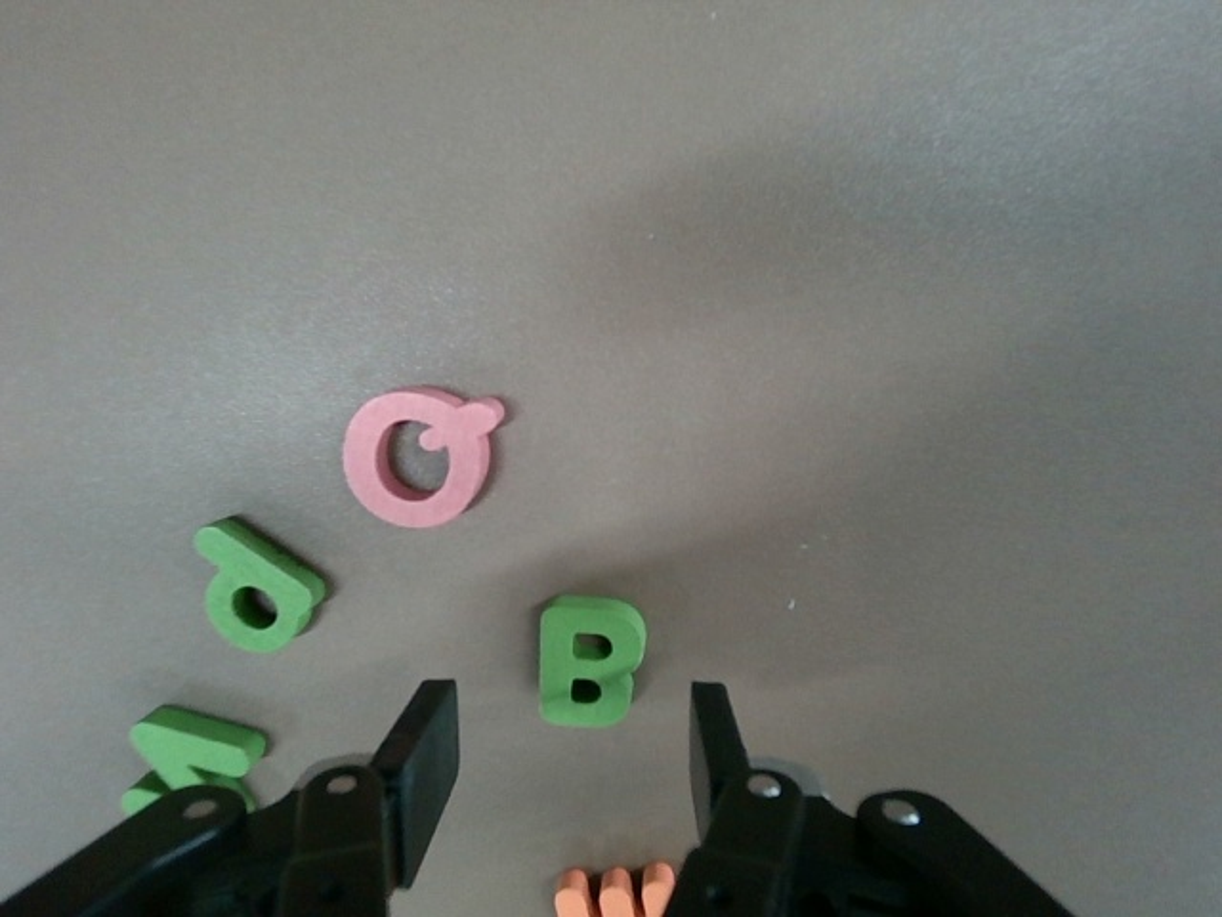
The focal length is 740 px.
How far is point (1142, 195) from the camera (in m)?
0.16
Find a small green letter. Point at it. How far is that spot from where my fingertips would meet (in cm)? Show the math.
Where the fingertips would meet: at (570, 746), depth ≈ 16.4 cm
Small green letter: at (592, 639), depth ≈ 18.2 cm
Ahead = object depth − fingertip depth = 18.2 − 16.4 = 1.8 cm
Right of the fingertips ≈ 0.4 cm
Down from the fingertips ≈ -2.0 cm
Distance = √(ahead² + right² + down²) = √(1.8² + 0.4² + (-2.0)²) = 2.7 cm
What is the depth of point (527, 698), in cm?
18.9
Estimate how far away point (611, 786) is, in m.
0.19
